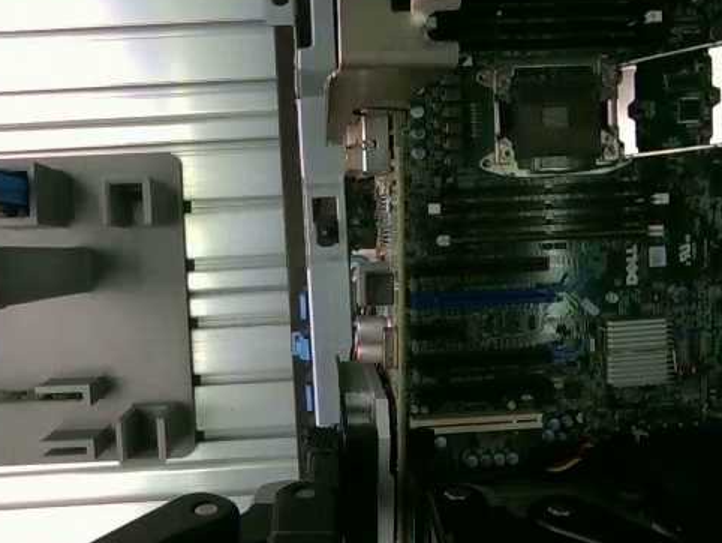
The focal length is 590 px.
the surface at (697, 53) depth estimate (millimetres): 398
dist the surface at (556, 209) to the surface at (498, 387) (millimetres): 125
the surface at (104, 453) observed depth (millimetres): 385
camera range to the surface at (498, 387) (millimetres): 399
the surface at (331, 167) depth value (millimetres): 237
